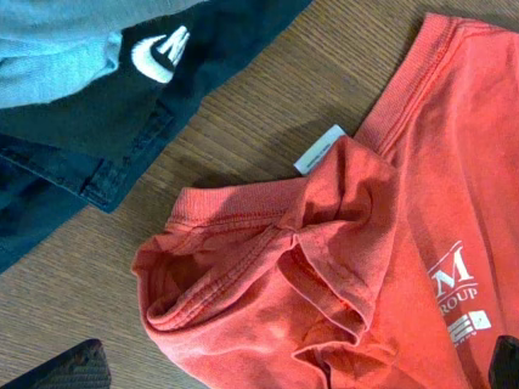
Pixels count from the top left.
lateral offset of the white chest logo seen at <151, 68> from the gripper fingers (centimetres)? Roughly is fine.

left: 6 centimetres

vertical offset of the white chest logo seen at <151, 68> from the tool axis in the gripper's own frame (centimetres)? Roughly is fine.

up: 6 centimetres

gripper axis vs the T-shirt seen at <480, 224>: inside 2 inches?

no

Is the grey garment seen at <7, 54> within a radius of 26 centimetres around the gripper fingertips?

yes

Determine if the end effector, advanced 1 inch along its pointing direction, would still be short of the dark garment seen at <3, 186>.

yes

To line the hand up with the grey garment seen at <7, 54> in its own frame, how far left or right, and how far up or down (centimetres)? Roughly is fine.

left: 8 centimetres; up: 7 centimetres

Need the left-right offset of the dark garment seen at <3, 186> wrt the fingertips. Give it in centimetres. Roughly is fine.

left: 12 centimetres

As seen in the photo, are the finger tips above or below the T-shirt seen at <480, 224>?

below

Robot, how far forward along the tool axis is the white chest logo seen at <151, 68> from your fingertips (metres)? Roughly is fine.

about 0.09 metres

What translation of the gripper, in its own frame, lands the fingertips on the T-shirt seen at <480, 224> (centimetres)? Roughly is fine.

right: 12 centimetres; down: 4 centimetres; forward: 16 centimetres

